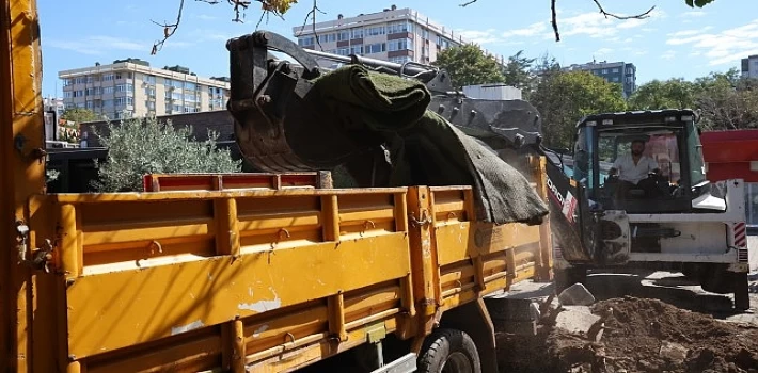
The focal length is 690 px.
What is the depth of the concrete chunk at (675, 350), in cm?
618.0
